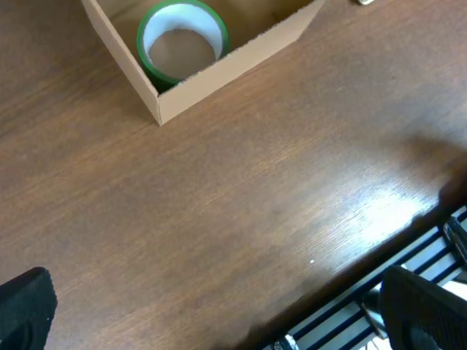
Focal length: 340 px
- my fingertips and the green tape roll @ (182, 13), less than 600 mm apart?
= yes
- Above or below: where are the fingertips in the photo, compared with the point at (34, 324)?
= above
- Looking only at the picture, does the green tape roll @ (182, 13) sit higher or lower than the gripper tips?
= higher
